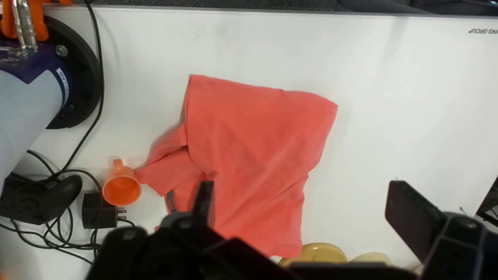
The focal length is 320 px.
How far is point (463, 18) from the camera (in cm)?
47.2
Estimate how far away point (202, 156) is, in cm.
49.7
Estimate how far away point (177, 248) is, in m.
0.109
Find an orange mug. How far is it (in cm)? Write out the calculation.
Pixel: (121, 190)
Endpoints: (116, 205), (130, 167)
Apparent size = √((130 − 116)² + (205 − 167)²) = 40 px
Actual size ≈ 6.5 cm
Depth = focal length × actual size / apparent size = 320 × 6.5 / 40 = 52.0 cm
